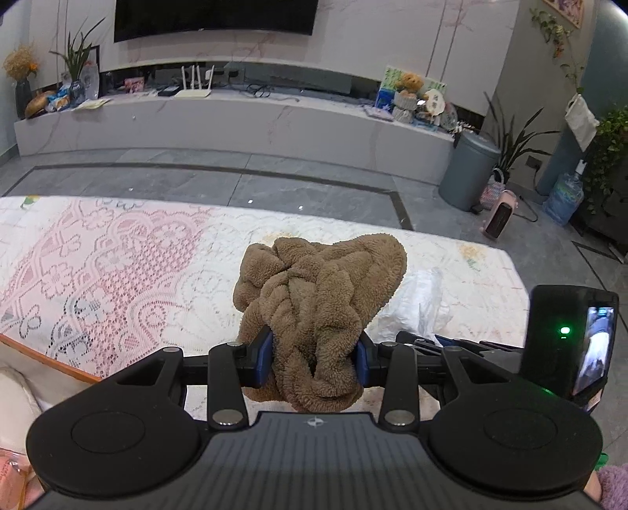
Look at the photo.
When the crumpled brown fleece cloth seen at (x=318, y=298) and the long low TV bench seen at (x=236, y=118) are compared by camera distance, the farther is the long low TV bench.
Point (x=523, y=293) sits 0.39 m from the camera.
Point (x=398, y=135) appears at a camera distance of 1.33 m.
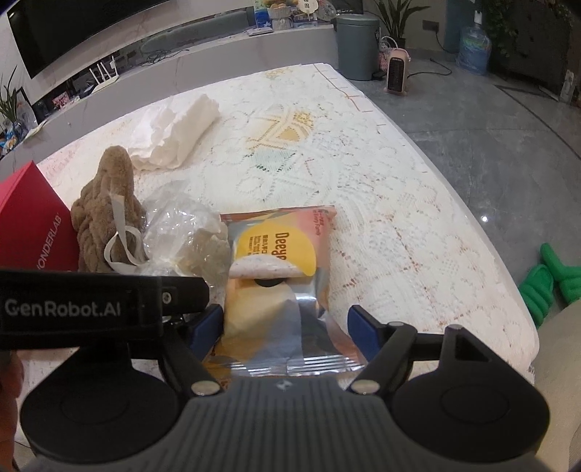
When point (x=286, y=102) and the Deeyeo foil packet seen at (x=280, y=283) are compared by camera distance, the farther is point (x=286, y=102).
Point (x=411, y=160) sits 0.24 m from the camera.
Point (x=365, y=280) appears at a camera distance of 0.18 m.
